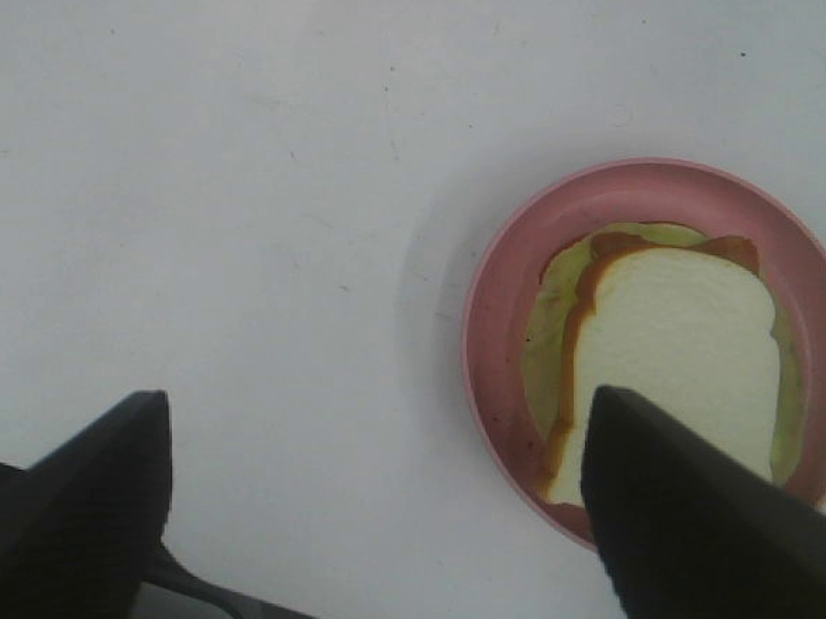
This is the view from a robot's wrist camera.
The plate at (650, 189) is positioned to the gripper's right.
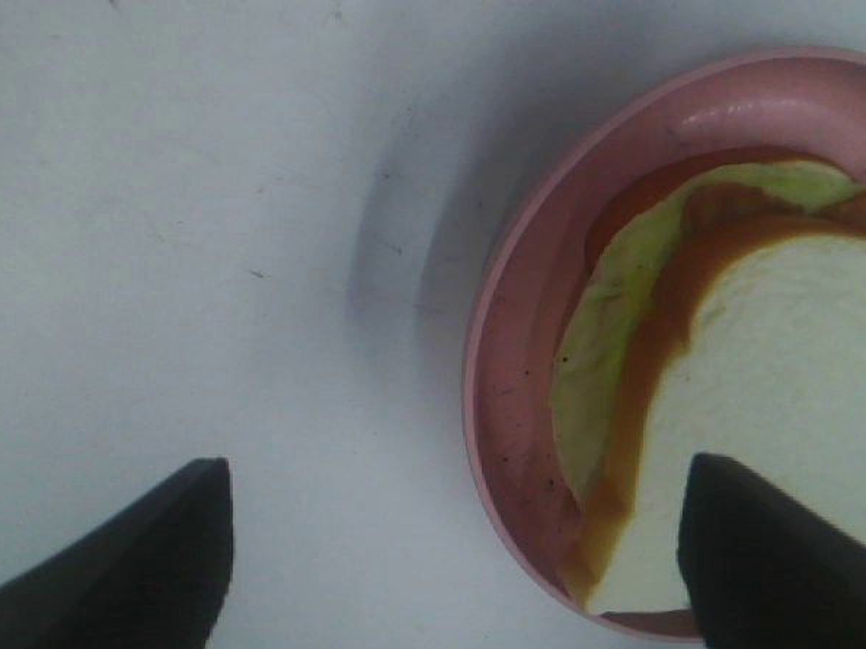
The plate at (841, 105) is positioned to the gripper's right.
